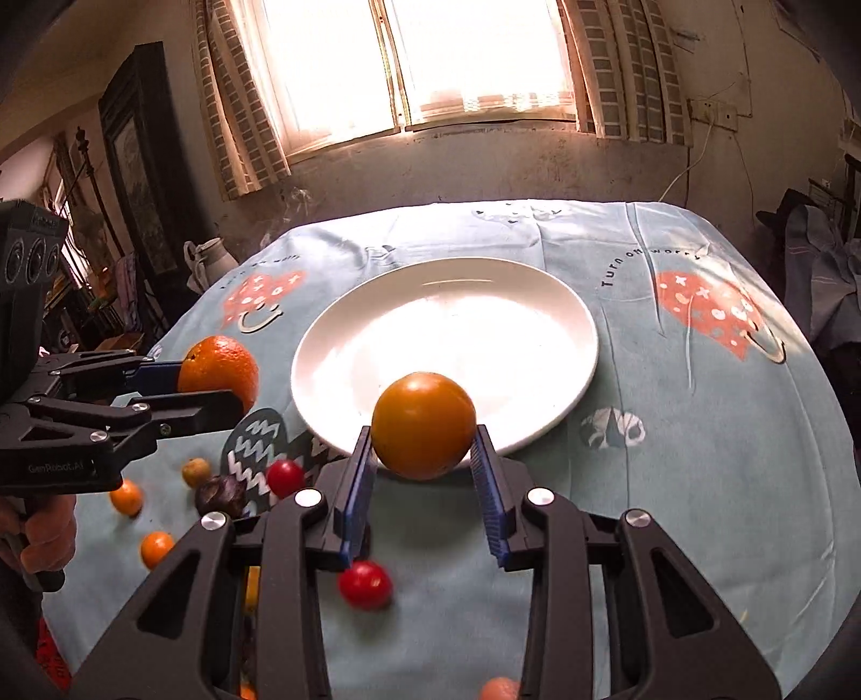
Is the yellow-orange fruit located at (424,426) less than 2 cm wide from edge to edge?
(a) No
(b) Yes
(a) No
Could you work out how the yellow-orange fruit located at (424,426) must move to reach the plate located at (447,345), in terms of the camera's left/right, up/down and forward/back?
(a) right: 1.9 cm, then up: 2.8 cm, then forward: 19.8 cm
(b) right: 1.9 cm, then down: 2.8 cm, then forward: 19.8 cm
(a) right: 1.9 cm, then up: 2.8 cm, then forward: 19.8 cm
